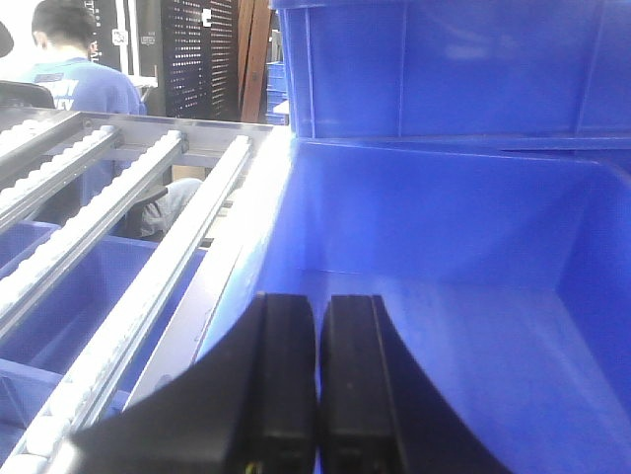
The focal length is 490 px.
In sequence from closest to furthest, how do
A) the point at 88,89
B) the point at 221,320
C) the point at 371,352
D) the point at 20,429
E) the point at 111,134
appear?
the point at 371,352, the point at 221,320, the point at 20,429, the point at 111,134, the point at 88,89

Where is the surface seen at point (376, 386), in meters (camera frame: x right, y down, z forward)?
(0.012, 0.029, 0.084)

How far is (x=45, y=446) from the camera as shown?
0.39 m

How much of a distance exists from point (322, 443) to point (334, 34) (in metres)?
0.48

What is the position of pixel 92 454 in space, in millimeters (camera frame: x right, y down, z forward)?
(-26, 30, 62)

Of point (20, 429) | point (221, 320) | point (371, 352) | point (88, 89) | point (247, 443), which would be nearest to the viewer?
point (247, 443)

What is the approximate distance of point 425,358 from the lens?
485 mm

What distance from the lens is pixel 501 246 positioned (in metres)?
0.57

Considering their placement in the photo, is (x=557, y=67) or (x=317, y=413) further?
(x=557, y=67)

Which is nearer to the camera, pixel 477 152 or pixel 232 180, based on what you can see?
pixel 477 152

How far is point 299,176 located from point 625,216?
0.32 m

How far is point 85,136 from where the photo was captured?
103.9 cm

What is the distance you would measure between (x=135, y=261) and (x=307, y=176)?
565 mm

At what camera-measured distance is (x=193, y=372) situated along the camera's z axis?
0.08 metres

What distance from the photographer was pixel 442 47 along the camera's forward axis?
502mm

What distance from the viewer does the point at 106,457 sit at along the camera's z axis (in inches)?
2.41

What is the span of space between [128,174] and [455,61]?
587mm

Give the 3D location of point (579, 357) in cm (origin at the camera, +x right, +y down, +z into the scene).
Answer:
(27.3, 14.2, 48.7)

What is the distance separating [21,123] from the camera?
1.03 m

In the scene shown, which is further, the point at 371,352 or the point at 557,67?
the point at 557,67

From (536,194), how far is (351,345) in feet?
1.67

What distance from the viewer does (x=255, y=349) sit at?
9.1 cm

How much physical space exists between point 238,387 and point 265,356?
13 mm
